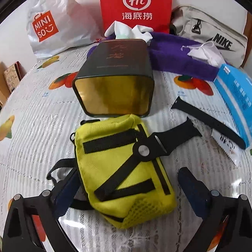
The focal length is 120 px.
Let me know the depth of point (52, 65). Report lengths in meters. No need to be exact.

The camera is 0.26 m from point (52, 65).

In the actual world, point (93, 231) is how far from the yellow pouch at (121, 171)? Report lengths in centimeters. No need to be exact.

~7 cm

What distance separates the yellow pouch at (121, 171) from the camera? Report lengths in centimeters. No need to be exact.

Its depth is about 9 cm.

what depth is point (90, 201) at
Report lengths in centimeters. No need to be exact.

8 cm, roughly.

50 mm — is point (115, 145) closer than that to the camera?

no

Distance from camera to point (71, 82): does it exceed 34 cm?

no

